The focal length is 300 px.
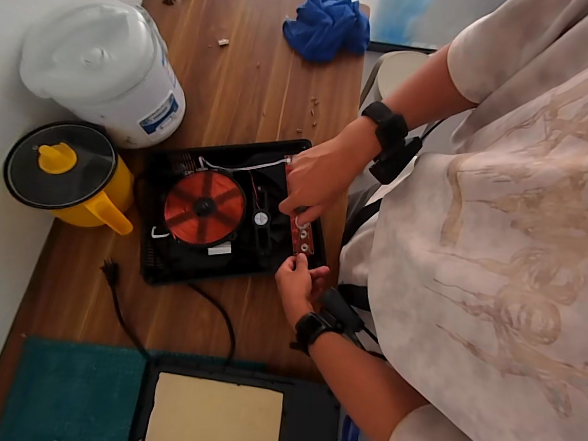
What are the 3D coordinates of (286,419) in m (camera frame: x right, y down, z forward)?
(-0.013, 0.336, 0.500)

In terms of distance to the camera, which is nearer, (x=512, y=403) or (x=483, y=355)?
(x=512, y=403)

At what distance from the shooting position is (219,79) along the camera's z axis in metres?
0.737

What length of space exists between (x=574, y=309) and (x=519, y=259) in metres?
0.047

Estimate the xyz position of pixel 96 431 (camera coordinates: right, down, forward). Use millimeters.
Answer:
(-354, 378, 531)

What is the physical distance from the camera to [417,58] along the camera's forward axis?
1.114m

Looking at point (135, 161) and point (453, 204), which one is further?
point (135, 161)

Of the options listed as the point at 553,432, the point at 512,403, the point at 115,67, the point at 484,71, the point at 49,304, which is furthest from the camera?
the point at 49,304

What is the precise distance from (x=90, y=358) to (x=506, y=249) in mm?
685

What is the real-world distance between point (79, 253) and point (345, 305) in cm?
56.5

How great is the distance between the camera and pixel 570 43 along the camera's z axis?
0.232m

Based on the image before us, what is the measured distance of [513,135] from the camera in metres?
0.253

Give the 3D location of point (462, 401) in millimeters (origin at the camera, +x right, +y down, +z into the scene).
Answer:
(125, 134, 219)

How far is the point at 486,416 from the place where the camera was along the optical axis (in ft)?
0.664

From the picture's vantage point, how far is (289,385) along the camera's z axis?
521 mm

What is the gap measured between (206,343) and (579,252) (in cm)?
55.4

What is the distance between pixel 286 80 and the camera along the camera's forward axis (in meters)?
0.745

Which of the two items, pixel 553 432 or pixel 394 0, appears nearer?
pixel 553 432

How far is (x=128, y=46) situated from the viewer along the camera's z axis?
0.522 meters

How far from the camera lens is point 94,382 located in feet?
1.810

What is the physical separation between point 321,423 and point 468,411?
0.358 metres

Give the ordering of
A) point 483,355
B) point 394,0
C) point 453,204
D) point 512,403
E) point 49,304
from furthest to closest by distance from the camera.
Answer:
point 394,0, point 49,304, point 453,204, point 483,355, point 512,403

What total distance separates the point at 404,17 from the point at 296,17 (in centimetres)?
111.2
